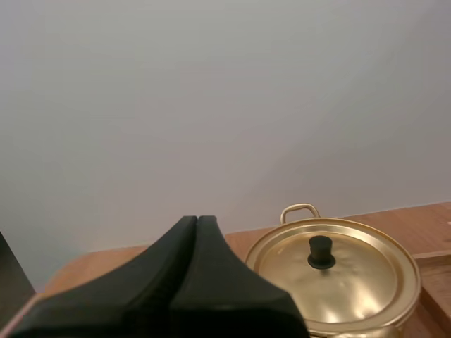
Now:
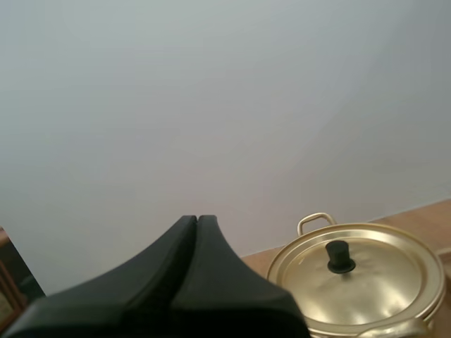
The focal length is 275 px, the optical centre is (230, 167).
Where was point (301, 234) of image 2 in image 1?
[284, 223]
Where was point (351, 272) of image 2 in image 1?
[330, 269]
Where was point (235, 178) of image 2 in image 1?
[224, 156]
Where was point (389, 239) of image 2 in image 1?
[370, 240]
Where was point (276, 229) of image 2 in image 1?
[257, 213]
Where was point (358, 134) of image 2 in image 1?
[355, 129]
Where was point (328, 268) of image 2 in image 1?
[308, 262]
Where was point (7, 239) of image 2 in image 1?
out of view
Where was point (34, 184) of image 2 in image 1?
[6, 133]
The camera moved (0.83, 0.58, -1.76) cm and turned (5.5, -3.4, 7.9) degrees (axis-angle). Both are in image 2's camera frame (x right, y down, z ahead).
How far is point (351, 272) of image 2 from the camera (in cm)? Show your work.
In image 1: (330, 269)
Lens distortion: small
With the camera's turn undone = (330, 269) rotated by (-5.5, 3.4, -7.9) degrees = (369, 286)
Disparity in x = 369 − 351 = 18 px
Pixels from centre = 369 − 230 = 139 px
Depth = (focal length × move right − pixels from centre × move ahead) / disparity = (275 × 0.83 − 139 × (-1.76)) / 18 = (228.25 − (-244.64)) / 18 = 472.89 / 18 = 26.3 cm
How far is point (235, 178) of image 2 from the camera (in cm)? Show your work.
In image 1: (224, 156)
Lens distortion: small
With the camera's turn undone = (224, 156) rotated by (-5.5, 3.4, -7.9) degrees = (241, 182)
Disparity in x = 241 − 235 = 6 px, too small to triangulate
Depth by eye ≈ 47.9 cm
